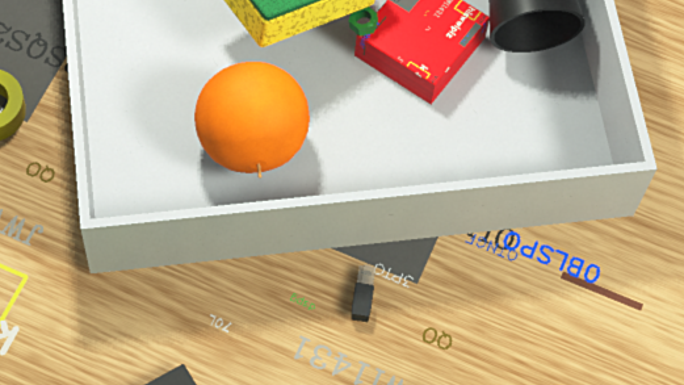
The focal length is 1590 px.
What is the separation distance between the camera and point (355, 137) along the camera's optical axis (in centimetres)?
119.4

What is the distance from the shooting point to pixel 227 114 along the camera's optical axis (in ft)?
3.642

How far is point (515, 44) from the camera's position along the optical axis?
1224 mm

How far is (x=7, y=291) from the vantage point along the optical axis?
44.35 inches

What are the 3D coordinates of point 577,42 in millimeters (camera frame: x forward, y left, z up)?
(1242, -183, 116)

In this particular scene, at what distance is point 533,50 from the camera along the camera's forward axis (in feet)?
4.025

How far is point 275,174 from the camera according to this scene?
1.176 metres

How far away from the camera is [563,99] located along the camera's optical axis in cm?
121.9

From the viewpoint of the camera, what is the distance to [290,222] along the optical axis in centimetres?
110.7

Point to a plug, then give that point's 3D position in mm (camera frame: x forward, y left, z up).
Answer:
(363,293), at (1127, -15, -72)
